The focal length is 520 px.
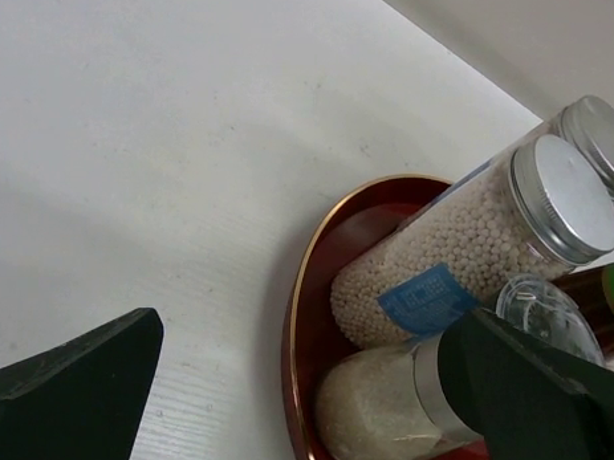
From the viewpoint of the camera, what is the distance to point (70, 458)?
9.9 centimetres

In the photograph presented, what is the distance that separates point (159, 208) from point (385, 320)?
0.14 m

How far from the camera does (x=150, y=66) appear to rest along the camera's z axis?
0.33 metres

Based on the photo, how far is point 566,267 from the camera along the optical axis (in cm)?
20.8

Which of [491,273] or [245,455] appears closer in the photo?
[491,273]

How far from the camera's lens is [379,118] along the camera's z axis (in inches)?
16.89

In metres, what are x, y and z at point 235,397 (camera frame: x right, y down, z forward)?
(-0.036, 0.083, 0.255)

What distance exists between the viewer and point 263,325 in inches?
11.11

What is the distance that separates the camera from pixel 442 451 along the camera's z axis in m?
0.23

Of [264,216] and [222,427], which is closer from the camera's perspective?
[222,427]

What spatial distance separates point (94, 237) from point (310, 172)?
6.01 inches

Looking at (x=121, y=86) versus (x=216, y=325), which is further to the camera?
(x=121, y=86)

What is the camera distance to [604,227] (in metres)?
0.21

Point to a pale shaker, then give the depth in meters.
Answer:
[389, 404], 0.230 meters

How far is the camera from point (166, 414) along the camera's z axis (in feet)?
0.77

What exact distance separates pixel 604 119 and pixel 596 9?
344mm

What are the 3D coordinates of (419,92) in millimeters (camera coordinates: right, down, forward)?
(105, -127, 483)

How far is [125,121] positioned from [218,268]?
0.10m
